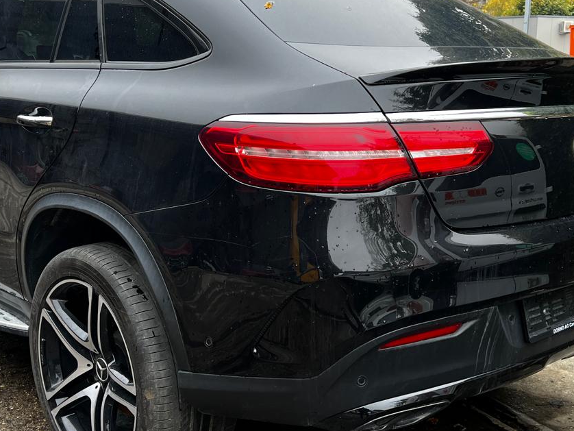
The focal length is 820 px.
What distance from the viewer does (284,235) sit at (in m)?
1.99

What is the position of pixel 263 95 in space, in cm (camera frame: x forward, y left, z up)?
(212, 6, 31)

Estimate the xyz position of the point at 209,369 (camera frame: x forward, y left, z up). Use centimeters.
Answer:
(219, 21, -41)

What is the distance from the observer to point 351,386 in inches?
79.7

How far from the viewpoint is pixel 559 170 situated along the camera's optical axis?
230 cm

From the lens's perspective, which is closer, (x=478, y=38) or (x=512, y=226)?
(x=512, y=226)

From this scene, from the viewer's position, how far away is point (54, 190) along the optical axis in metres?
2.66

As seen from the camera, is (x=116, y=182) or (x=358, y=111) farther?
(x=116, y=182)

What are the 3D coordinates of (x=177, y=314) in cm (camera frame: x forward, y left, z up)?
(224, 30, -27)

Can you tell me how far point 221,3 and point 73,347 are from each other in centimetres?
120

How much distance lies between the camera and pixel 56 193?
266cm

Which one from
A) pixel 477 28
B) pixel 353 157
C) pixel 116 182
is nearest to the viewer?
pixel 353 157

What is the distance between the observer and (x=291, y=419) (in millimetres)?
2127

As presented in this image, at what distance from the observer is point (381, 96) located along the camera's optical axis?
205cm

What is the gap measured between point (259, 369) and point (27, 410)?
60.9 inches

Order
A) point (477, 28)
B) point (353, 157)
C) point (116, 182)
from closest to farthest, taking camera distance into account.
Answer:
point (353, 157) → point (116, 182) → point (477, 28)

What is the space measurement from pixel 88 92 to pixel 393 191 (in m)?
1.13

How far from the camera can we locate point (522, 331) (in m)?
2.24

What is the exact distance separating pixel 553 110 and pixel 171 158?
1080 millimetres

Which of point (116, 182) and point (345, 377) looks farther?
point (116, 182)

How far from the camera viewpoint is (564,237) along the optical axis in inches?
90.3

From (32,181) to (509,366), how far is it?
1649 mm

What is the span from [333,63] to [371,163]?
0.34 meters
